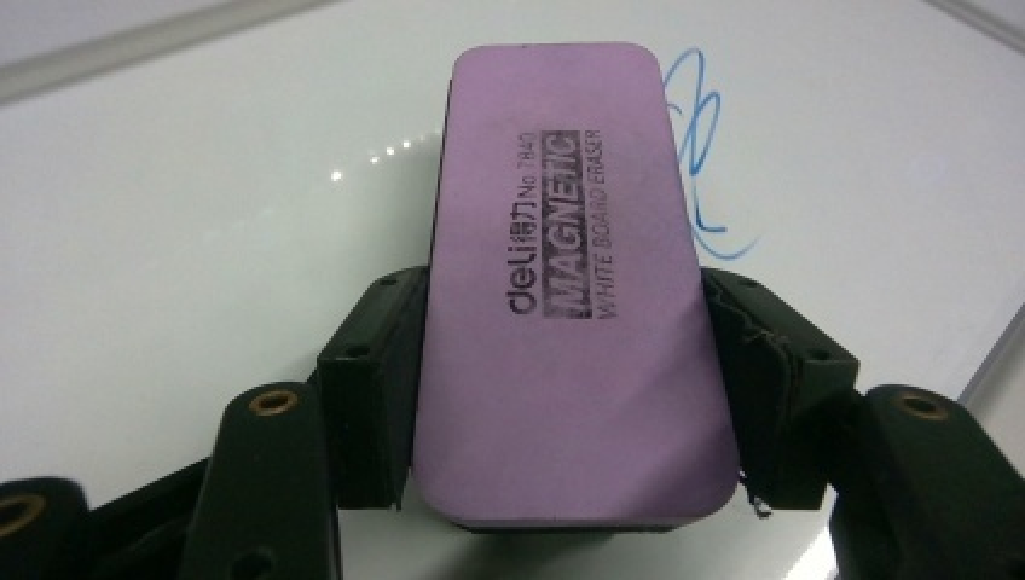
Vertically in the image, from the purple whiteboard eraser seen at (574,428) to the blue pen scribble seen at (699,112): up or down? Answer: up
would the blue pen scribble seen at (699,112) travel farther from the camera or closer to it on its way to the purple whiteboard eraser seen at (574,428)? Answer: closer
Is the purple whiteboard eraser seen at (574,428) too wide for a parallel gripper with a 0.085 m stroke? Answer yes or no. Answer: no
